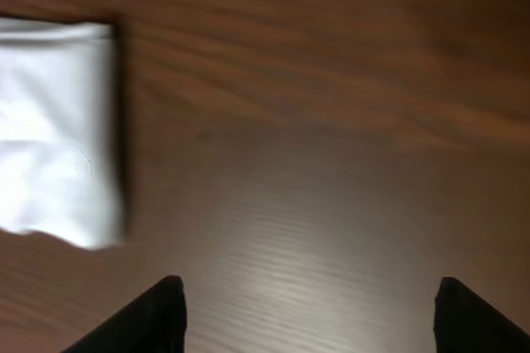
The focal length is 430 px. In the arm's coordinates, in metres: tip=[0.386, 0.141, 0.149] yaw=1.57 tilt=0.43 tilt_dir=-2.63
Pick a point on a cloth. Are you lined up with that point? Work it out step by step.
Cloth: at (4, 165)
Going straight down, the gripper lands at: (370, 199)
Error right in the image: about -0.257 m
Error up in the image: about 0.014 m
Image right, in the arm's axes = (cos(yaw), sin(yaw)) = (cos(1.57), sin(1.57)) = (0.001, 1.000)
Image up, in the arm's axes = (-sin(yaw), cos(yaw)) = (-1.000, 0.001)
Move = error right * image right + error up * image up = -0.257 * (0.001, 1.000) + 0.014 * (-1.000, 0.001) = (-0.014, -0.257) m
Goal = tip + move = (0.386, 0.141) + (-0.014, -0.257) = (0.372, -0.116) m
Distance to move = sqrt((-0.014)^2 + (-0.257)^2) = 0.257 m
Lined up (within 0.02 m)? 0.257 >= 0.02, so no
